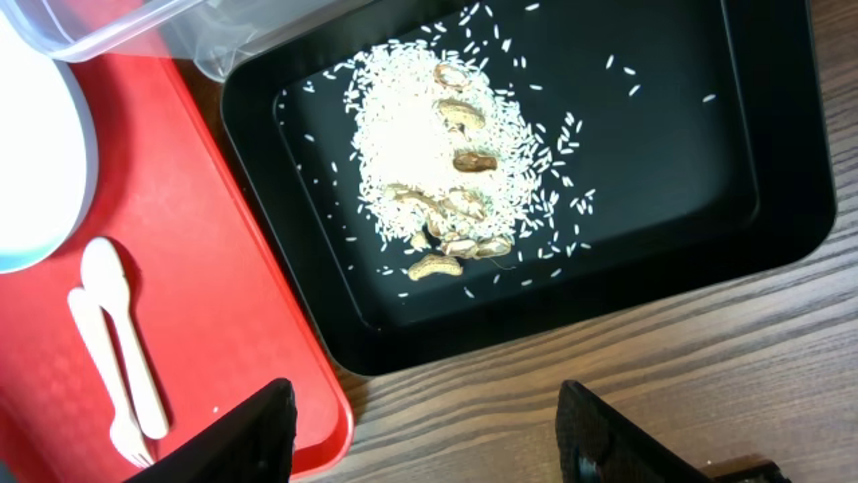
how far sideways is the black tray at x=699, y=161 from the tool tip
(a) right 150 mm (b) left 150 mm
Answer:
(a) right 150 mm
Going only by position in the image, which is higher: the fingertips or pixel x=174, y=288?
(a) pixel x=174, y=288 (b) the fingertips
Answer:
(a) pixel x=174, y=288
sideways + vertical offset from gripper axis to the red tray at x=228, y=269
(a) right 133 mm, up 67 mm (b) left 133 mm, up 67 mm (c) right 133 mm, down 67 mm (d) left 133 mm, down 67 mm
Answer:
(d) left 133 mm, down 67 mm
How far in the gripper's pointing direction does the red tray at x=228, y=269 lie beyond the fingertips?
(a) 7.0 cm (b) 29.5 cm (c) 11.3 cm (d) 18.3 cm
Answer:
(d) 18.3 cm
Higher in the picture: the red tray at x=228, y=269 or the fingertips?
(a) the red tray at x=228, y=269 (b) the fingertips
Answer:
(a) the red tray at x=228, y=269
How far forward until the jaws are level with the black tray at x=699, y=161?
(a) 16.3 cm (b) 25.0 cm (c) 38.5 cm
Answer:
(a) 16.3 cm
